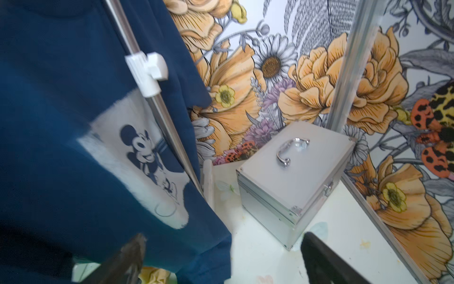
Prompt: With a tolerance of 5 centimetres, is the gripper pointed at the navy t-shirt near 97,184?
Response: no

Prompt: Left or right of the gripper: the metal case near 284,192?
Response: right

Prompt: By how much should the gripper move forward to bring its tips level with the metal case near 284,192 in centimeters?
Response: 18.0

Prompt: How much further along its pointing direction must the tool tip go to reach the level of the navy t-shirt near 97,184 in centimeters?
Response: 6.7

